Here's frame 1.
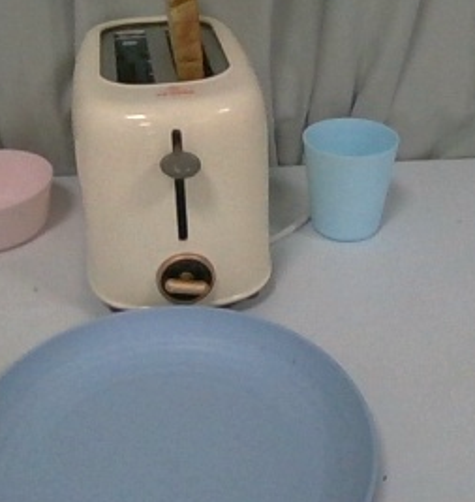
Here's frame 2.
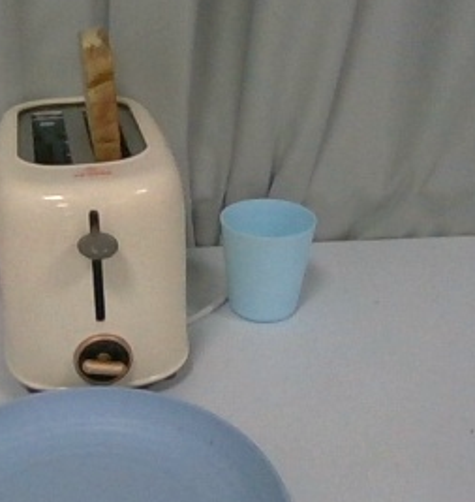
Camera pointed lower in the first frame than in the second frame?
yes
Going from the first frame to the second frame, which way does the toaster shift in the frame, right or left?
left
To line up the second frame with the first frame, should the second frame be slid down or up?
up
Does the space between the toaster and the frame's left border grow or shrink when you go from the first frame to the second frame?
shrink
